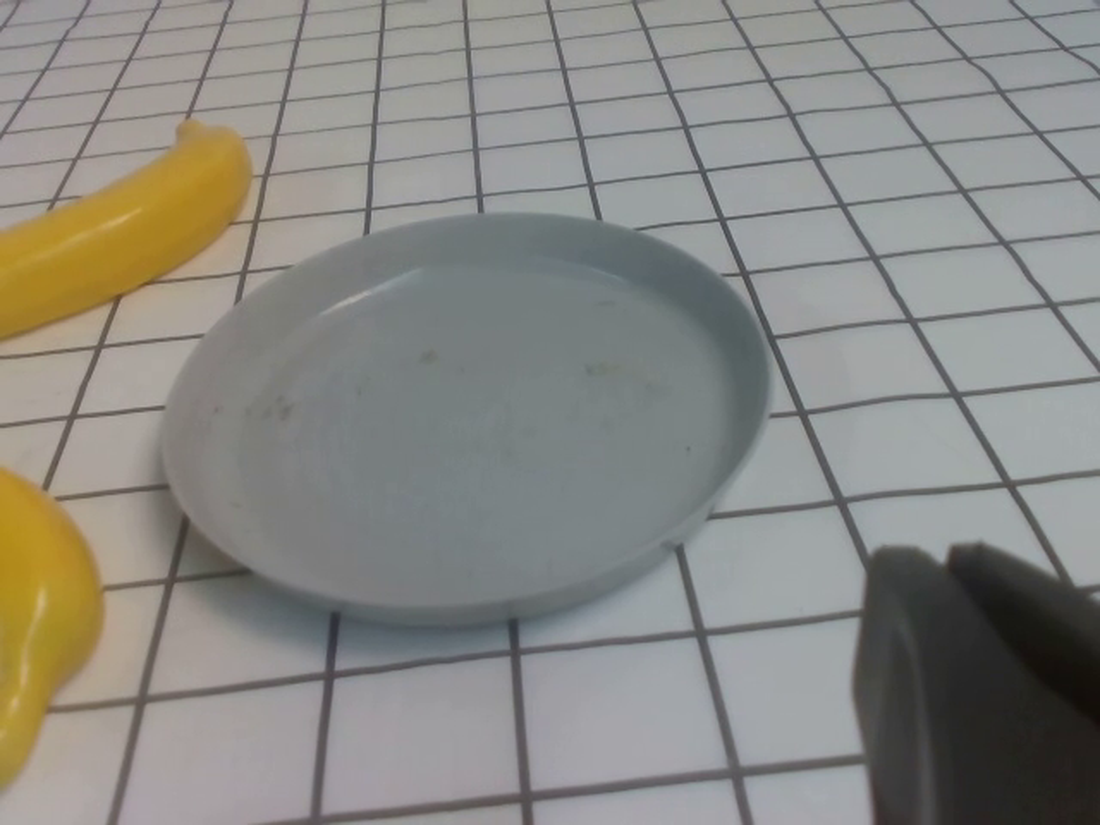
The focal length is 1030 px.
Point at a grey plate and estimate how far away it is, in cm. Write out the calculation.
Pixel: (466, 403)
Edge pixels: (164, 420), (763, 420)
Apparent size = 763 - 164 = 599 px
Real size ~ 18.0 cm
Depth = focal length * real size / apparent size = 1030 * 18.0 / 599 = 31.0 cm
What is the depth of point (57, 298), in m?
0.38
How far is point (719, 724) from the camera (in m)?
0.25
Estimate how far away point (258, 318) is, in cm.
35.7
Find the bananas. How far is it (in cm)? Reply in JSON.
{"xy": [35, 619], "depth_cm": 25.6}
